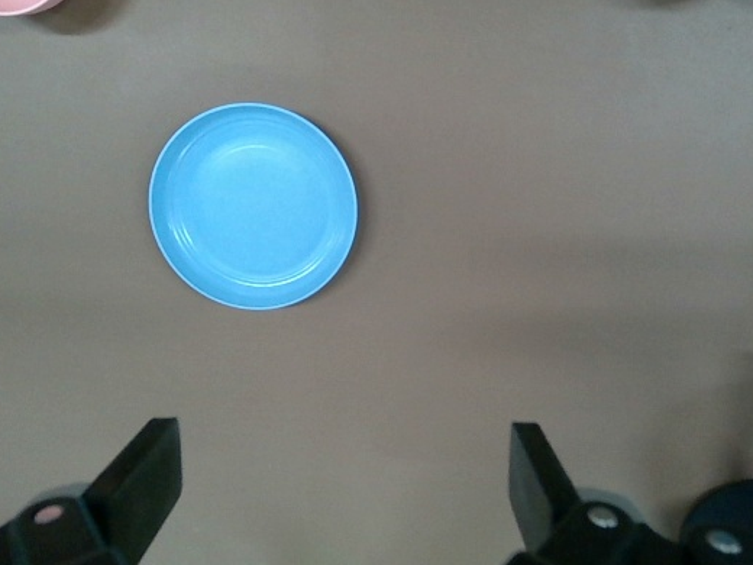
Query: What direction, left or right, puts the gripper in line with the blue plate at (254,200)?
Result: left
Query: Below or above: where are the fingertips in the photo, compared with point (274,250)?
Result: below
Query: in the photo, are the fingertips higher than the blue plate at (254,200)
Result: no
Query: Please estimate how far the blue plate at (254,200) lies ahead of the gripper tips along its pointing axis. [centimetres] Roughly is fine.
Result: 39
